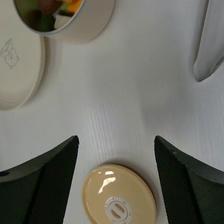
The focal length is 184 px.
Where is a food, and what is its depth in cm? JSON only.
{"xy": [50, 7], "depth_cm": 24.2}
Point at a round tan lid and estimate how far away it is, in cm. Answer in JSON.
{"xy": [119, 201], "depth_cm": 26.3}
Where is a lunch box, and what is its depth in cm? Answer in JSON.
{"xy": [92, 25], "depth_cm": 22.4}
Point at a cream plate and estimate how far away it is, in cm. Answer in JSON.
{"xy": [3, 60], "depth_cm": 32.8}
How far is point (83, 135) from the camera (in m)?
0.282
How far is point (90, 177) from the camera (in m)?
0.278
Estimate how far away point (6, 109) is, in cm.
31.3
